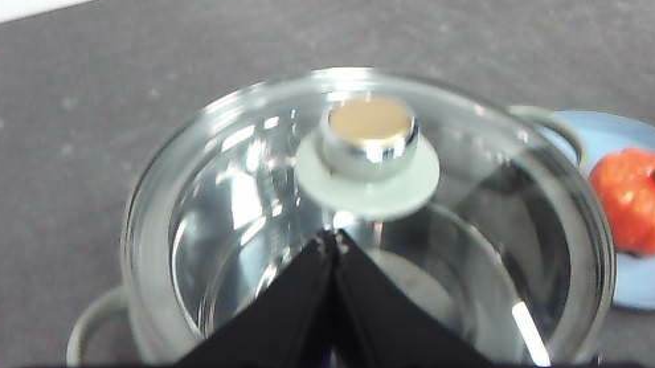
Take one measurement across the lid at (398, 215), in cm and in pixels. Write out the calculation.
Actual size ≈ 24.5 cm
Edge pixels: (129, 214), (602, 217)
Apparent size = √((602 − 129)² + (217 − 214)²) = 473 px
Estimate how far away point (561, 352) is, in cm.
25.9
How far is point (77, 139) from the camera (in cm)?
56.4
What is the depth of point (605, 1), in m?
0.739
